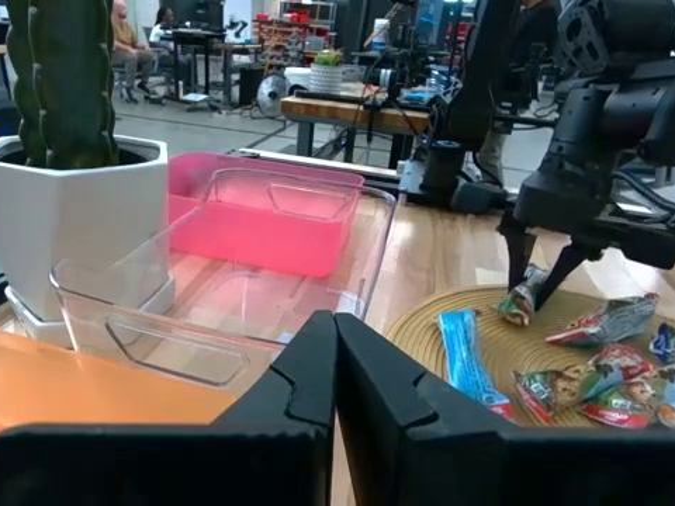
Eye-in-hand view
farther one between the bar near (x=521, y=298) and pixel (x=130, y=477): bar near (x=521, y=298)
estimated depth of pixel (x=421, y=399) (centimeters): 6
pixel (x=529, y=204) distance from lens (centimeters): 39
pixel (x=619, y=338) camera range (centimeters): 42
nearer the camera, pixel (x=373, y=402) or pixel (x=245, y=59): pixel (x=373, y=402)
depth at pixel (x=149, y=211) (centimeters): 33
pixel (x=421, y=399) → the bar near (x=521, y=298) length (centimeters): 41
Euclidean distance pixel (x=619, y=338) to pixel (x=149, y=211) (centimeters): 41
